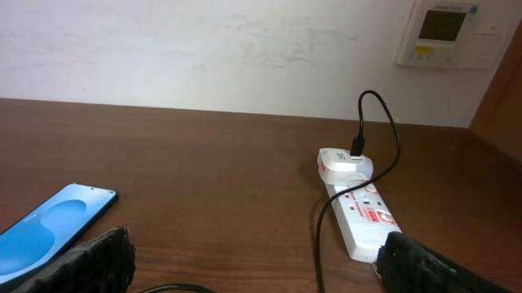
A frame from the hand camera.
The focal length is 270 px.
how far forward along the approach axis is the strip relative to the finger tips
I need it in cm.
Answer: Roughly 17.4 cm
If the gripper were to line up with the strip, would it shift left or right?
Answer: Right
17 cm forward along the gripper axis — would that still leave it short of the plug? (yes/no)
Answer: Yes
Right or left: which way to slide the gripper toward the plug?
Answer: Right
